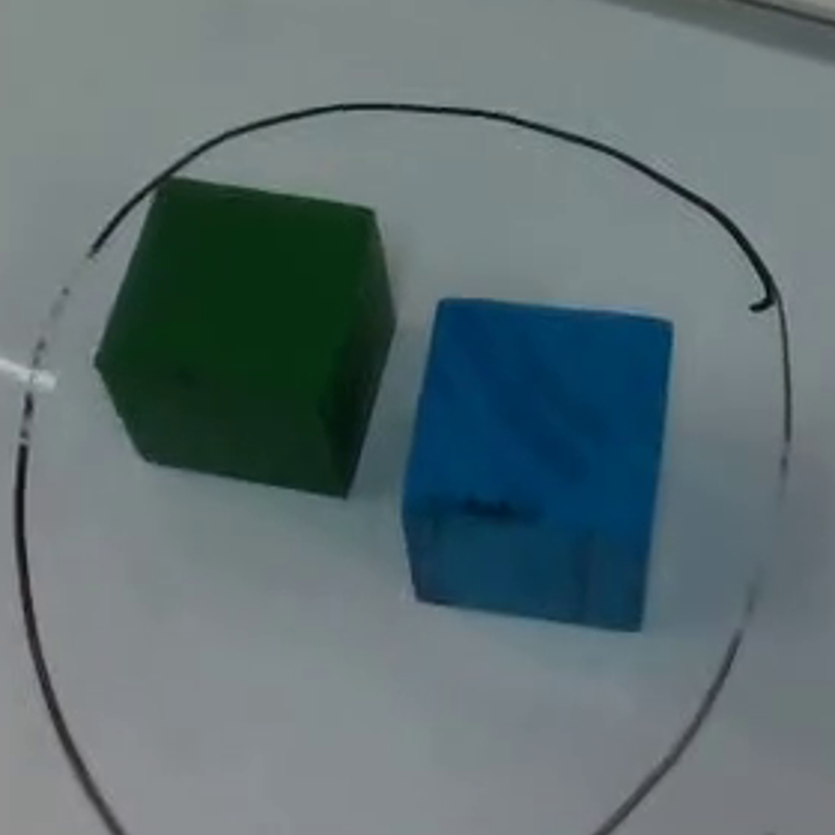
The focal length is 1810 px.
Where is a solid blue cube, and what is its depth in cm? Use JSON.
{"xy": [532, 472], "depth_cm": 35.6}
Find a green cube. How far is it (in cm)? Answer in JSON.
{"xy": [249, 329], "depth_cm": 38.1}
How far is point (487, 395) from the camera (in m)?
0.366
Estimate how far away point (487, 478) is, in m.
0.356
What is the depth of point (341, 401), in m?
0.389
